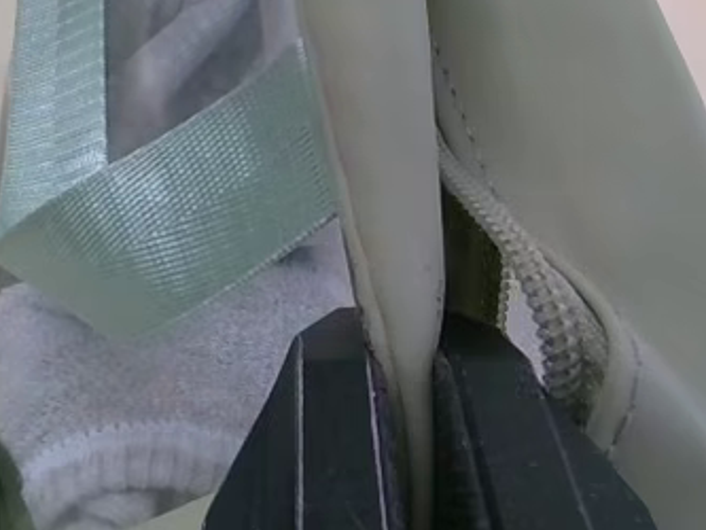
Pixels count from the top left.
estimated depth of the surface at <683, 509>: 0.09 m.
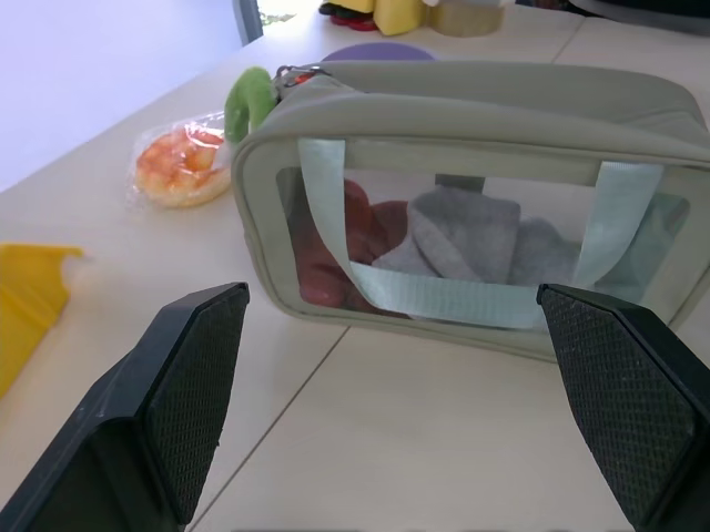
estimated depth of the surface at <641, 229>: 0.21 m.
